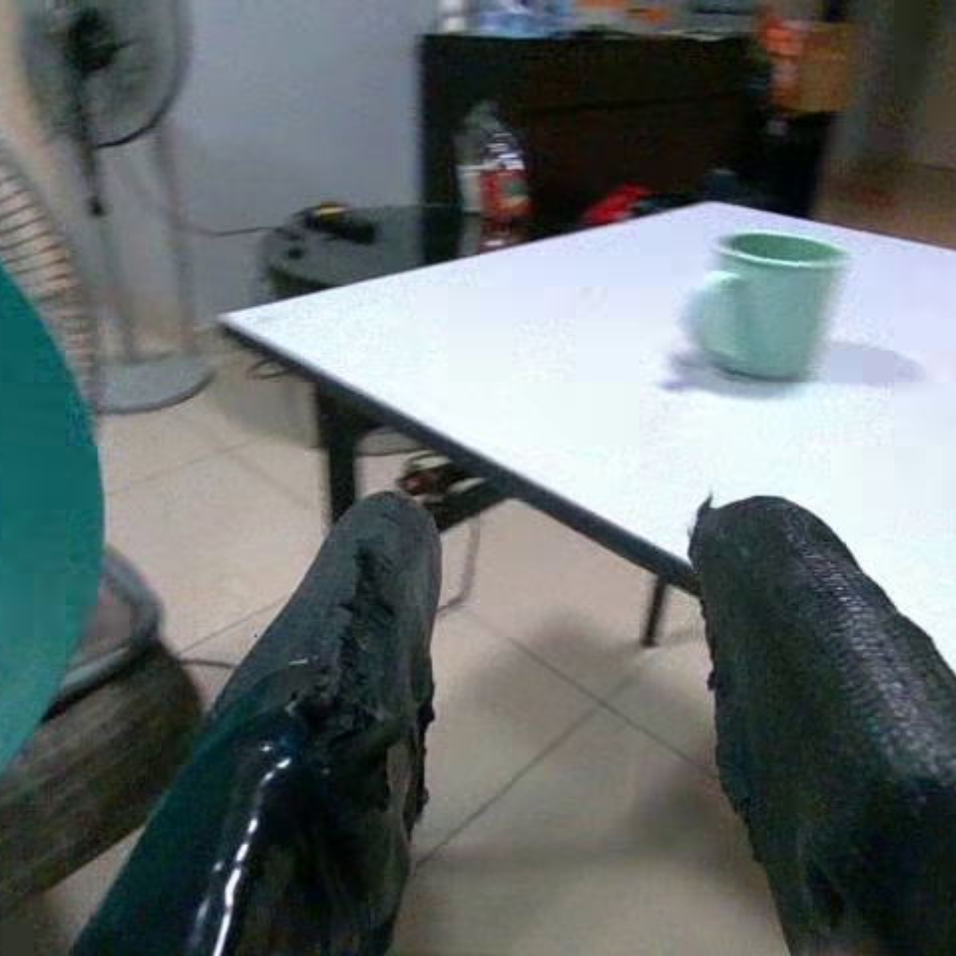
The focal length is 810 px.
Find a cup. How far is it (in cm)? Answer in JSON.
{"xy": [757, 309], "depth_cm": 48.9}
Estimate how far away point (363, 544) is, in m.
0.076
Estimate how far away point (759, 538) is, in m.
0.079
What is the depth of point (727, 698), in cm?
8.7
